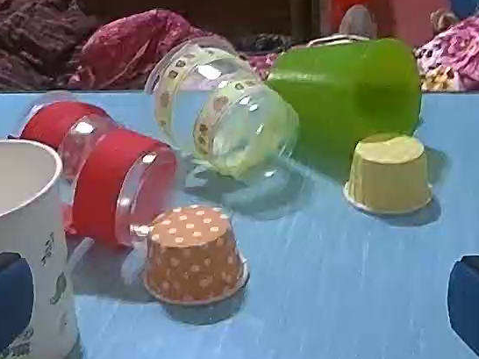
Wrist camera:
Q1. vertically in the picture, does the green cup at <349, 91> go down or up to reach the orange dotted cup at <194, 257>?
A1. down

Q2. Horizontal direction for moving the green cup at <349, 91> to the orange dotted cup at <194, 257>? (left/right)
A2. left

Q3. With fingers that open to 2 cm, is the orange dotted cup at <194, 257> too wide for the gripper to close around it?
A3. yes

